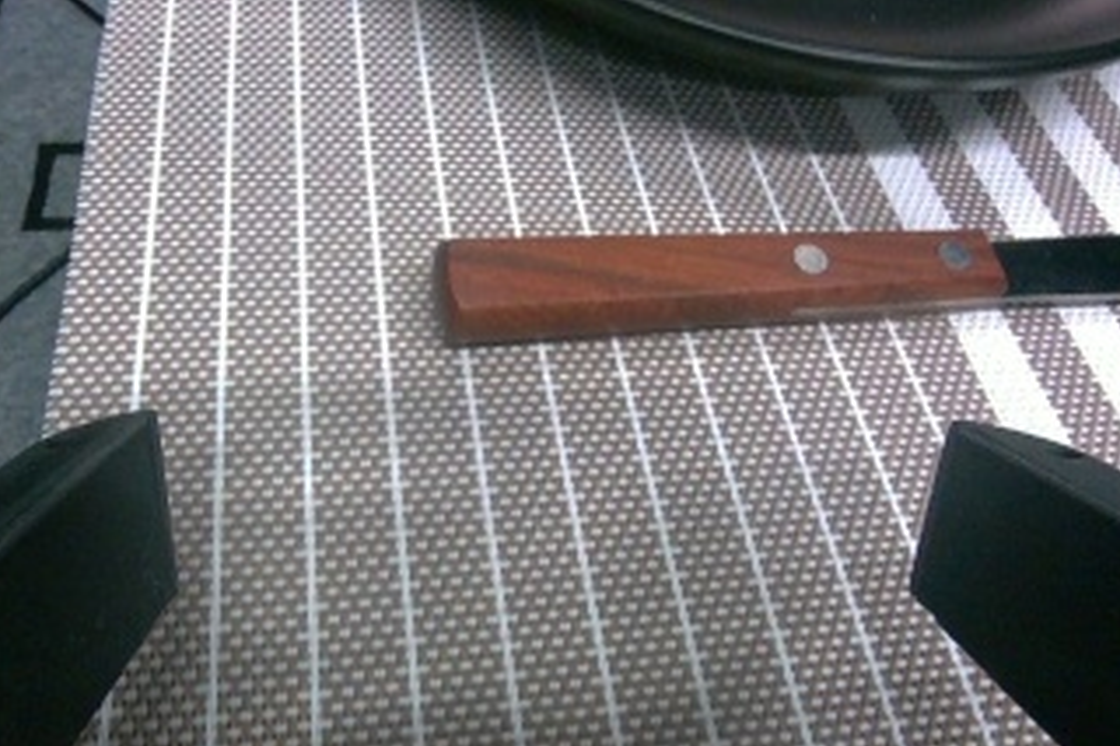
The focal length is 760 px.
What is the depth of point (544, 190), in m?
0.142
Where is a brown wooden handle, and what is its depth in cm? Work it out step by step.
Pixel: (572, 285)
Endpoints: (720, 238), (721, 325)
Apparent span = √((721 - 720)² + (325 - 238)²) = 87 px
Actual span ≈ 1.5 cm
Depth = focal length · actual span / apparent span = 760 · 1.5 / 87 = 13.1 cm
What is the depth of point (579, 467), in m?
0.115
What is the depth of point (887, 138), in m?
0.158
